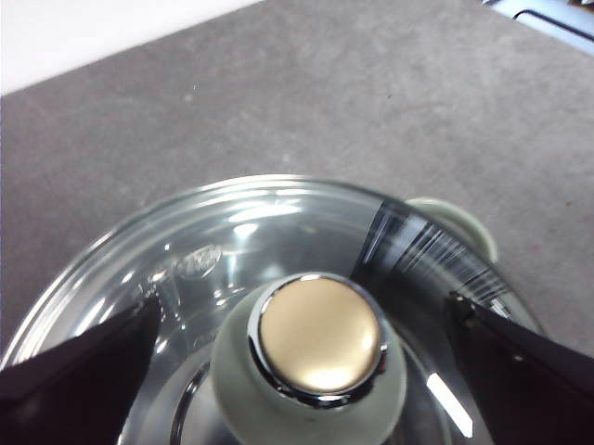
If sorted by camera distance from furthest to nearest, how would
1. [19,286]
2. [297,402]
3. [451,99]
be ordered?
[451,99] > [19,286] > [297,402]

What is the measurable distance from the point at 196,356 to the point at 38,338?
75 millimetres

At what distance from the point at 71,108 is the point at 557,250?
547 mm

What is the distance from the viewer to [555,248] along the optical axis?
424 mm

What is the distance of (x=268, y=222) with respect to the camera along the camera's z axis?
249mm

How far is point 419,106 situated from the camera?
0.551 metres

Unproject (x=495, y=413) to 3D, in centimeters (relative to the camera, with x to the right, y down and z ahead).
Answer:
(4.8, 4.8, 10.6)

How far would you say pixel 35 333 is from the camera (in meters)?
0.188

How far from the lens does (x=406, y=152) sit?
0.492 metres

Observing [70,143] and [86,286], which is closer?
[86,286]

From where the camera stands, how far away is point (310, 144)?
19.09 inches

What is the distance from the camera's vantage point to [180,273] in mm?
226

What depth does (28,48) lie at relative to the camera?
0.479 m

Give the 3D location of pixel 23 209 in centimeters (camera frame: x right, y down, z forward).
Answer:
(-26.1, -1.3, 39.5)

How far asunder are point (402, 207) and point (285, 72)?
0.379 meters

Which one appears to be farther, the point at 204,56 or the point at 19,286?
the point at 204,56

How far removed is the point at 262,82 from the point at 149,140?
0.560 feet

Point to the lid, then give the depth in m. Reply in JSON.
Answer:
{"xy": [232, 241], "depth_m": 0.242}
